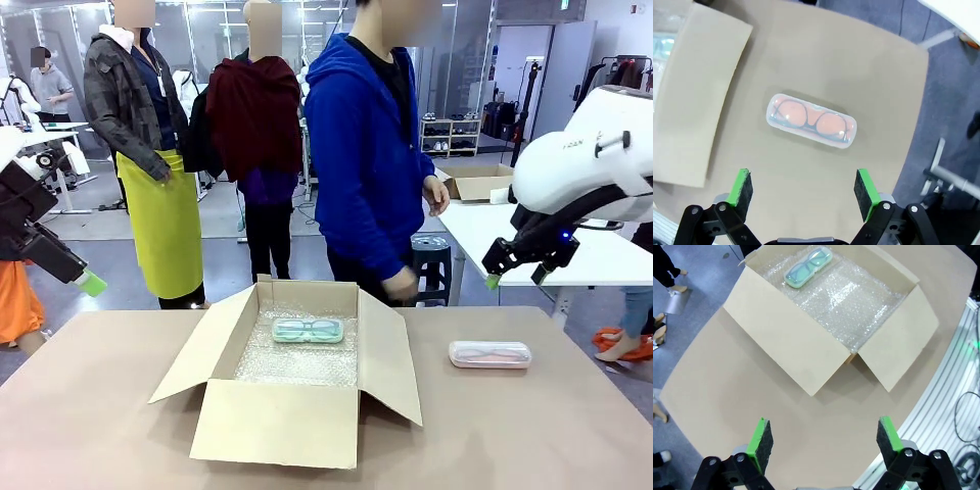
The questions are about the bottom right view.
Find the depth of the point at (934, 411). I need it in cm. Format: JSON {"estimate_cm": 56.5}
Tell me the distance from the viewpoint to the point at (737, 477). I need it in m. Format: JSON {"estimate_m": 0.090}
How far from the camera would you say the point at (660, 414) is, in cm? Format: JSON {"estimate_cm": 129.8}
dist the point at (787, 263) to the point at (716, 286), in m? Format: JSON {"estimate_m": 1.458}
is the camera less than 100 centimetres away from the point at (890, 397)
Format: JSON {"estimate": true}
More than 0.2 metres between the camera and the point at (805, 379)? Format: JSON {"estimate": true}
